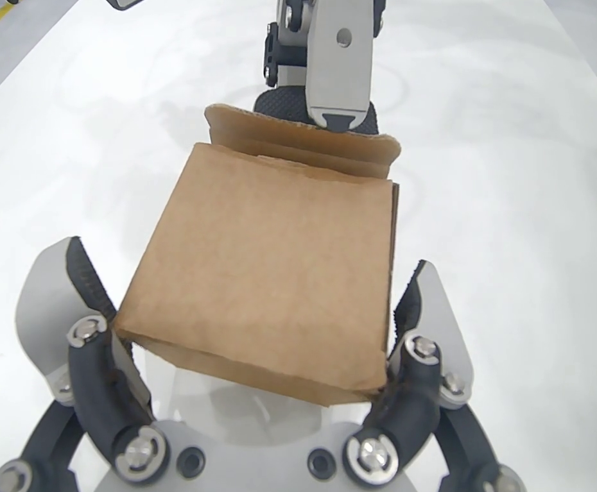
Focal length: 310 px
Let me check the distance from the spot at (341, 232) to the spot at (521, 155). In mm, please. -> 234 millimeters.
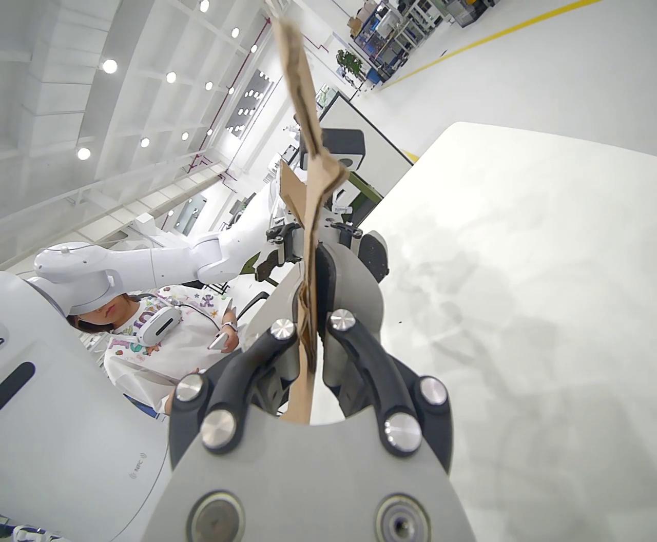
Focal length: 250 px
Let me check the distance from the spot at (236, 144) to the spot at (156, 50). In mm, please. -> 2596 millimeters.
